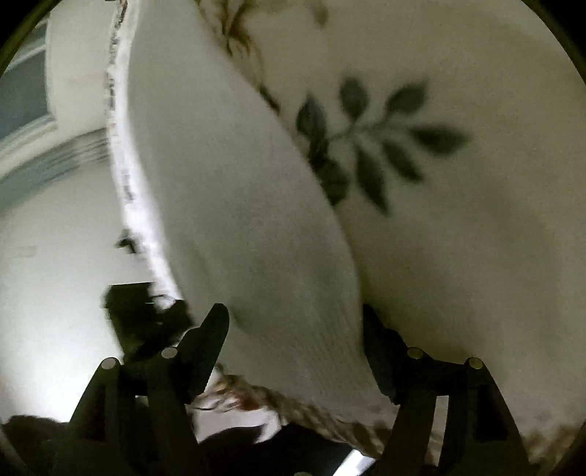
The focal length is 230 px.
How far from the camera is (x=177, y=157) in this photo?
0.470ft

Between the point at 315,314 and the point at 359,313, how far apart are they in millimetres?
24

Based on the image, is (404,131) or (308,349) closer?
(404,131)

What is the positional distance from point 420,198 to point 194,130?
0.435 ft

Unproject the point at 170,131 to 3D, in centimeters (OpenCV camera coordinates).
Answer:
(-9.4, -8.9, 14.0)

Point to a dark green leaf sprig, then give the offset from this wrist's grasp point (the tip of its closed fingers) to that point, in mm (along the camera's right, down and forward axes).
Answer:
(370,177), offset (26, -60, -58)

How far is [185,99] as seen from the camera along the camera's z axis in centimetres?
11.6

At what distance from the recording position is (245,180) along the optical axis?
0.355 ft

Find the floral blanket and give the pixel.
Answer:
(476, 256)

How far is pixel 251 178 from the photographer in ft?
0.346

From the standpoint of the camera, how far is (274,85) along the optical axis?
0.260 ft

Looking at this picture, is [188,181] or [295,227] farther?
[188,181]

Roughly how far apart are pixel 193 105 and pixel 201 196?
62 mm

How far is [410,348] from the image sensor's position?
0.236 ft

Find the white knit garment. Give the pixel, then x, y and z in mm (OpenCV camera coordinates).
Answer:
(234,204), at (-31, -23, 120)

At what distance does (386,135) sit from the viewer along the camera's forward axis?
0.200 feet

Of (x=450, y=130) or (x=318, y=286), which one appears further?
(x=318, y=286)

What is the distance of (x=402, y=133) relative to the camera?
5.7cm

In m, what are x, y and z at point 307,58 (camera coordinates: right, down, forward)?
(0.006, -0.073, 0.064)

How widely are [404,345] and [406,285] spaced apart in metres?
0.024
